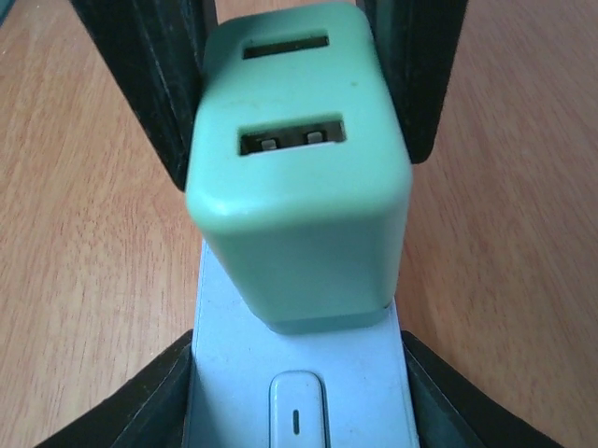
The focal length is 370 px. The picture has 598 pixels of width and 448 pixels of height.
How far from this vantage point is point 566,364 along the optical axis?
0.094 m

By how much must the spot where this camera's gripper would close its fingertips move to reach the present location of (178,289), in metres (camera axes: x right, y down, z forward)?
(-0.037, -0.012, 0.020)

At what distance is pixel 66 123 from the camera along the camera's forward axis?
0.160 meters

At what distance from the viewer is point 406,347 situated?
76 mm

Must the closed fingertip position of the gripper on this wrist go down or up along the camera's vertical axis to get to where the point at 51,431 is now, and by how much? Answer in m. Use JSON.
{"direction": "down", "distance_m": 0.023}

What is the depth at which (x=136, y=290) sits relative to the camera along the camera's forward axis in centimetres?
11.6

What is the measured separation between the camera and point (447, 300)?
0.106 meters

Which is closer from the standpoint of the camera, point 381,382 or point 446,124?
point 381,382

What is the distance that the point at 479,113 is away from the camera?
14.0 centimetres

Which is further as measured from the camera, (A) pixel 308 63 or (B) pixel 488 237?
(B) pixel 488 237

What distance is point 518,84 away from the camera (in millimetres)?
146

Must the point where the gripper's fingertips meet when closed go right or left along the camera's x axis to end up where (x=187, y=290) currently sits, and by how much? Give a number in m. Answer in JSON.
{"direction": "left", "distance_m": 0.035}

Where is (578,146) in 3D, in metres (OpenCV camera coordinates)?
(0.100, -0.027, 0.128)

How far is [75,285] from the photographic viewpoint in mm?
119

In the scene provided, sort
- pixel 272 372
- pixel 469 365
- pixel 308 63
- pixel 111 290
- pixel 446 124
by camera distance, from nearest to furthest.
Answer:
pixel 308 63
pixel 272 372
pixel 469 365
pixel 111 290
pixel 446 124

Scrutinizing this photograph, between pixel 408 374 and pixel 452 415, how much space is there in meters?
0.015

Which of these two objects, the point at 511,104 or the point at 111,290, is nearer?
the point at 111,290

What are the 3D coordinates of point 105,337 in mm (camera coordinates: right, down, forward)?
(-58, 35, 110)

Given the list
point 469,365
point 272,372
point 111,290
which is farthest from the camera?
point 111,290

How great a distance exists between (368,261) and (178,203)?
100 millimetres

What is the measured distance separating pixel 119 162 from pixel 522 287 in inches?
5.82

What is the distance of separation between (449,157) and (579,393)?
79 mm

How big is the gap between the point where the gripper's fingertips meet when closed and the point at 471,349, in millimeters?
47

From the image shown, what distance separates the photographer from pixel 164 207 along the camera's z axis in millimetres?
132

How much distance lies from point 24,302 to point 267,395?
97 millimetres

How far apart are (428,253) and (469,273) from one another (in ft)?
0.042

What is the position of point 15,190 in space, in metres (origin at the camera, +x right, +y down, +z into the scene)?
(-0.111, -0.012, 0.143)
